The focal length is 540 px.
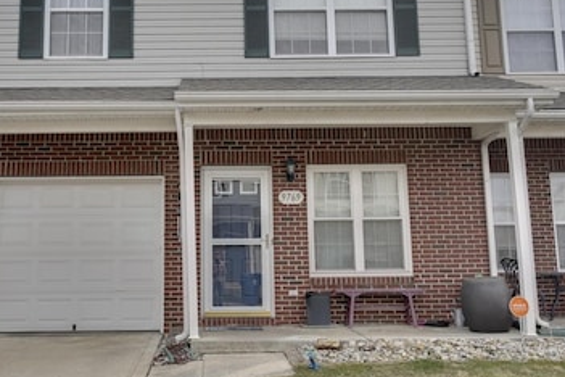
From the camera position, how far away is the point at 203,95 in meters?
6.15

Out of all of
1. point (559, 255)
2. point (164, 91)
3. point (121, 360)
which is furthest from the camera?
point (559, 255)

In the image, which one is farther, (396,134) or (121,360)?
(396,134)

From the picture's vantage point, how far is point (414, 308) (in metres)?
7.69

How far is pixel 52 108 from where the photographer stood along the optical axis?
602 cm

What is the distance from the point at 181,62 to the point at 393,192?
3.63m

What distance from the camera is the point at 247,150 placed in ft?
25.0

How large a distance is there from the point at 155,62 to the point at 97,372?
438 centimetres

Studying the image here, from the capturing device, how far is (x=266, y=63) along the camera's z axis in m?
7.85

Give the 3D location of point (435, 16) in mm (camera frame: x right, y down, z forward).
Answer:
(2259, -2581, 8273)

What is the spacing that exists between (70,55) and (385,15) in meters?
4.75

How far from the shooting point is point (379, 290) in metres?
7.63

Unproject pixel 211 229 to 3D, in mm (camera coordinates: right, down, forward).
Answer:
(-1011, 572, 7504)

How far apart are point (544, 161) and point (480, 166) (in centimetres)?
125

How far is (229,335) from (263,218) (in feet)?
5.65

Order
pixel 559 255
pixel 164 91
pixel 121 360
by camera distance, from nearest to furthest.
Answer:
1. pixel 121 360
2. pixel 164 91
3. pixel 559 255

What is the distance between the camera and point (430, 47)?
8.23 m

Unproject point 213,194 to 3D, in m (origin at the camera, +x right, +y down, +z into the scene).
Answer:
(-1.00, 0.08, 7.58)

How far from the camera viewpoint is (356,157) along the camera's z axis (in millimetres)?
7828

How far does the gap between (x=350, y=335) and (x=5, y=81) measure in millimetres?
5872

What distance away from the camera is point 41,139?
23.7 feet

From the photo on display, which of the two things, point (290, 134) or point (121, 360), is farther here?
point (290, 134)
